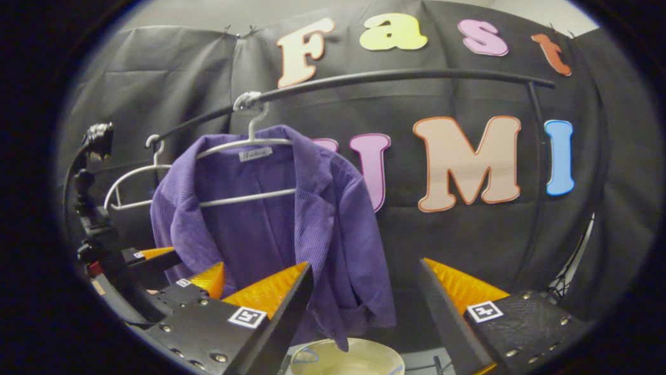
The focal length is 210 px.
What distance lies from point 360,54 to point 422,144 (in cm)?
45.2

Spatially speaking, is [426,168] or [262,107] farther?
[426,168]

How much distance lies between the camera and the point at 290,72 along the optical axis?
714 millimetres

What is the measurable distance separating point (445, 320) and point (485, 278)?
82.9cm

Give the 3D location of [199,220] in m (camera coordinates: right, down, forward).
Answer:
(-0.194, 0.055, 0.241)

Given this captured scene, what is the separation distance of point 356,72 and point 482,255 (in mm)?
915

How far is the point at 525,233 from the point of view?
0.492 metres

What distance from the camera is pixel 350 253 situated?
40.7 centimetres

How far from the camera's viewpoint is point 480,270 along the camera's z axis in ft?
1.914

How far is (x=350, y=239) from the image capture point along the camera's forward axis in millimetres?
405

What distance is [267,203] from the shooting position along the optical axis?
334 mm

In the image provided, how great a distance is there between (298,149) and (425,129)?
457mm

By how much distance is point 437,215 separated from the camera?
0.621 meters

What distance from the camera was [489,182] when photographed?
529 mm

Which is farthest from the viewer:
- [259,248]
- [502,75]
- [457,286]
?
[259,248]

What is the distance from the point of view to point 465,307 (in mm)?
66

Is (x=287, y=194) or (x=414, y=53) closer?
(x=287, y=194)

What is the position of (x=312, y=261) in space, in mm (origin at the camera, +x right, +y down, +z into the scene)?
(-39, 145, 331)

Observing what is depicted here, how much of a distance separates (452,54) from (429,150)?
1.453ft

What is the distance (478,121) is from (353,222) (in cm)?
55.0

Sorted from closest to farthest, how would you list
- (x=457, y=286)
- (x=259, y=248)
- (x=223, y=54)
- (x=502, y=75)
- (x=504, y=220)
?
(x=457, y=286)
(x=502, y=75)
(x=259, y=248)
(x=504, y=220)
(x=223, y=54)

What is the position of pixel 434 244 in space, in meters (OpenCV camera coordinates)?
(0.357, 0.239, 0.639)

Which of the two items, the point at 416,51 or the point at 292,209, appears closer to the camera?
the point at 292,209
